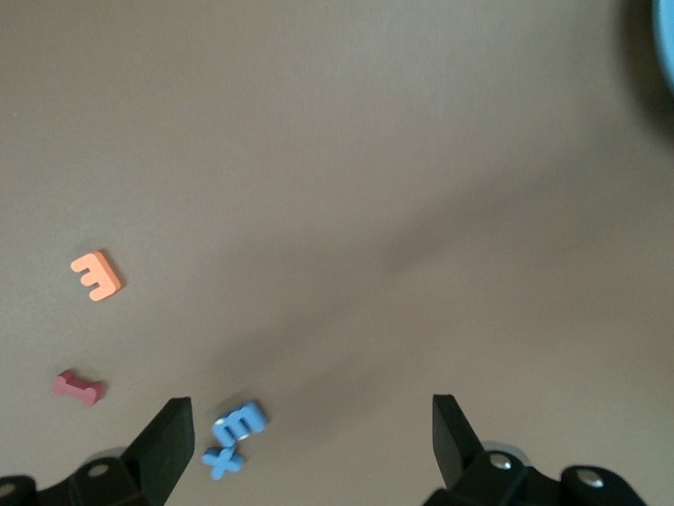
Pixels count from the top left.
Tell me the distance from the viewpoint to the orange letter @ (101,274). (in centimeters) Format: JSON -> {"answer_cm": 27.8}
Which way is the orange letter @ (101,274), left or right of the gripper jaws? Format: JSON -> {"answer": "left"}
